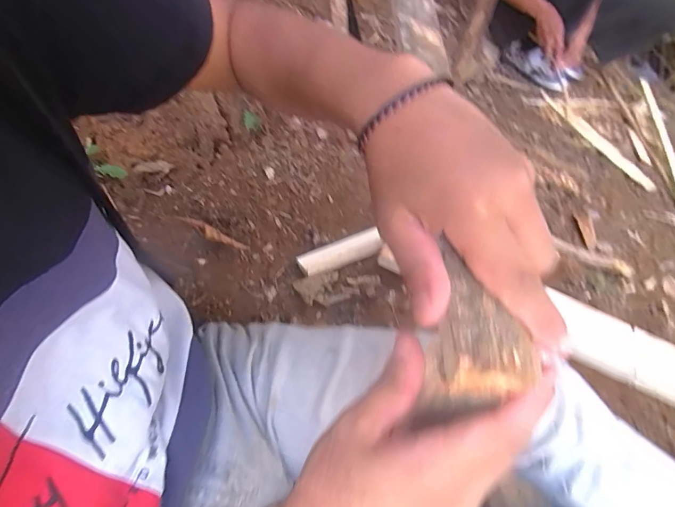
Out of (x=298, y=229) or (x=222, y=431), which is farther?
(x=298, y=229)

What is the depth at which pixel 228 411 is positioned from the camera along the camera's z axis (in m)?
0.354

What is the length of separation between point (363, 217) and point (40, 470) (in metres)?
0.638

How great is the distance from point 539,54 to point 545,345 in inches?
59.56

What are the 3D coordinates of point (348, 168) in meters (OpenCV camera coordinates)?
(0.023, -0.182, 0.859)

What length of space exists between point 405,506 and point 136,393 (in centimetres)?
20.4

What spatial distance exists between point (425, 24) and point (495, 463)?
1.083 feet

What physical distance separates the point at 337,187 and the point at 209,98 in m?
0.291

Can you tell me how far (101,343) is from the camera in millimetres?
271

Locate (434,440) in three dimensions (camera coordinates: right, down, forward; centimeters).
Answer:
(4.3, 8.3, 17.7)

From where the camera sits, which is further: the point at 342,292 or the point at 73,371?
the point at 342,292

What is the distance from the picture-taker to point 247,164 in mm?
786

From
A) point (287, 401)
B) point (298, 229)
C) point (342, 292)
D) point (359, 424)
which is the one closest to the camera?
point (359, 424)

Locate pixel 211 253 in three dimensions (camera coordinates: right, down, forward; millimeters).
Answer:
(-210, 0, 666)

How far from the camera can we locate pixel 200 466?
1.050 ft

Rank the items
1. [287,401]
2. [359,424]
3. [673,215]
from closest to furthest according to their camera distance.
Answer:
[359,424]
[287,401]
[673,215]

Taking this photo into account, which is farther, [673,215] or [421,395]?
[673,215]

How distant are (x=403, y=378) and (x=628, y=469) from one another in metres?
0.384

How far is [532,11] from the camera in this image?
1.242 metres

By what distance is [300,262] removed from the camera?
0.693m

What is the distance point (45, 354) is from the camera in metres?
0.241

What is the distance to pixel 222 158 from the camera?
0.771 metres

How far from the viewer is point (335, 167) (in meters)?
0.861
